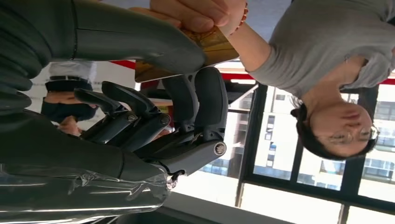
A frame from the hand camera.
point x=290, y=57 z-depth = 21.0 in
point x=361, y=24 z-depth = 19.1 in
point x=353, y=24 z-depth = 19.1 in
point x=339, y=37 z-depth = 19.5 in
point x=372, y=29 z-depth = 19.1 in
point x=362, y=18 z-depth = 19.1 in
